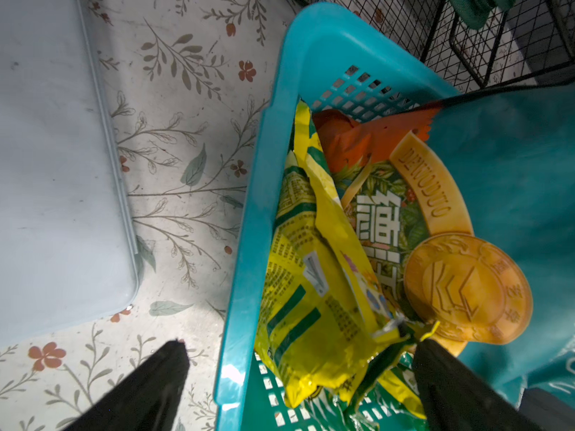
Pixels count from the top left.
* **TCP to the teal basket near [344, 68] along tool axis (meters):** 0.117
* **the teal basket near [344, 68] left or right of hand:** right
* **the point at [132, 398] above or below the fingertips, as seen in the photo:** below
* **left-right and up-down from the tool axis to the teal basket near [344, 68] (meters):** right: 0.031, up: 0.096
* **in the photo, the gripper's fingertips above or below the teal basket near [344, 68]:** below
